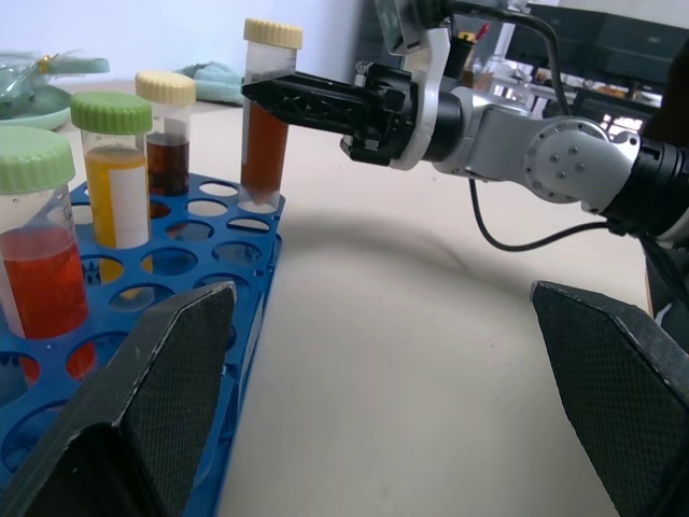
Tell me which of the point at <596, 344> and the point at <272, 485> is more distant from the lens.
The point at <272, 485>

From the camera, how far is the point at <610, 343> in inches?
Around 2.8 in

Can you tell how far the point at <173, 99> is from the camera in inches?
Around 9.8 in

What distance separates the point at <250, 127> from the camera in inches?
Around 10.7 in

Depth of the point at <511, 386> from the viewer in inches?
Around 10.1 in

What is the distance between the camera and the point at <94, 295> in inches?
Around 7.4 in

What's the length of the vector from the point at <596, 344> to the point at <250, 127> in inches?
Around 9.6 in

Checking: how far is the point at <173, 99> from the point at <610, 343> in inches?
Around 9.9 in

